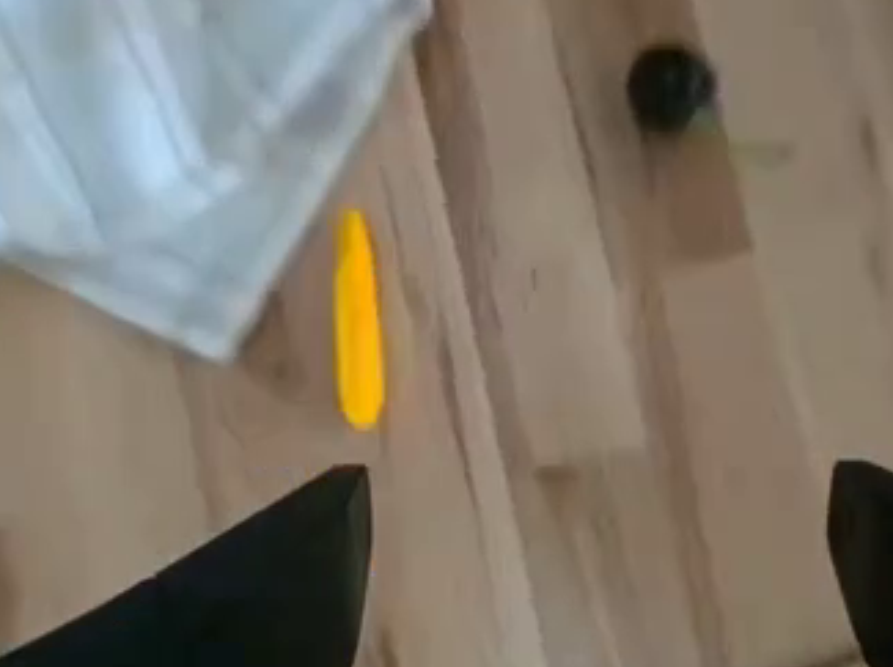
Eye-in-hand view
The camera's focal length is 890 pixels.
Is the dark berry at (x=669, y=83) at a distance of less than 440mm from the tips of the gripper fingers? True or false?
True.
